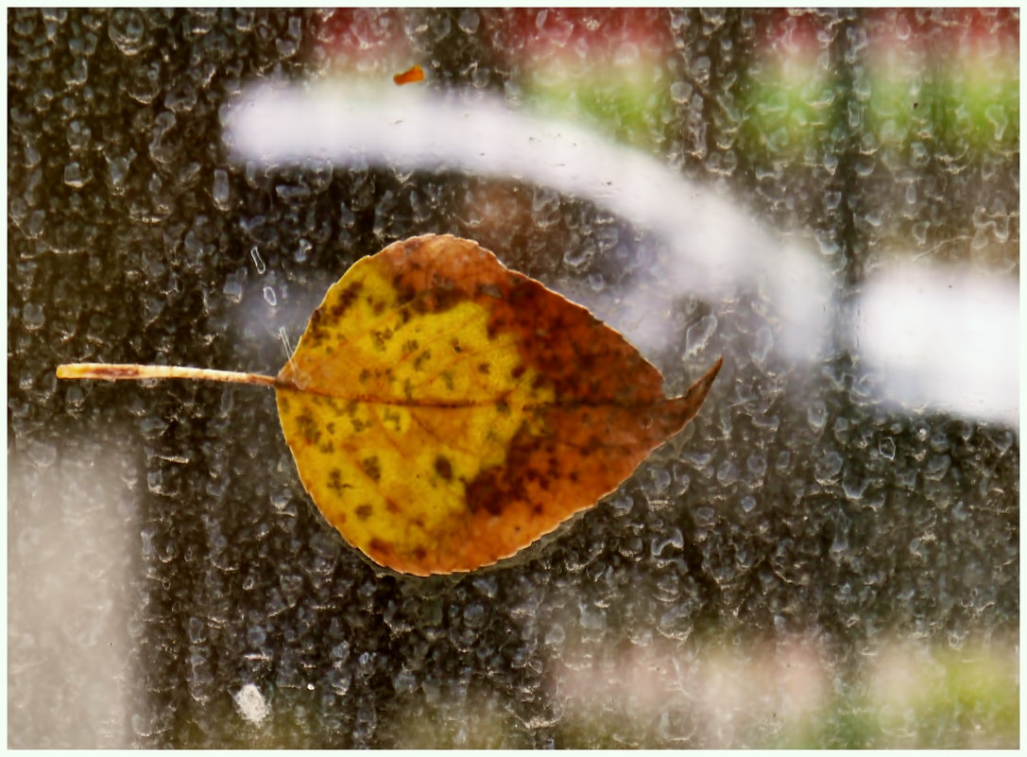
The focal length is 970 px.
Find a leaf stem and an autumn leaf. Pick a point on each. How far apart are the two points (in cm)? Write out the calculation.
Leaf stem: at (158, 373), depth ≈ 13.4 cm
Autumn leaf: at (458, 404), depth ≈ 13.0 cm
Gap in the image plane ≈ 4.2 cm
Depth gap = 13.4 - 13.0 = 0.4 cm
Straight-line distance = √(gap in the image plane² + depth gap²) = √(4.2² + 0.4²) = 4.2 cm
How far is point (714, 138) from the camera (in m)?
0.142
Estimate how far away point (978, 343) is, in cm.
14.3
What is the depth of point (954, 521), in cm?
14.3
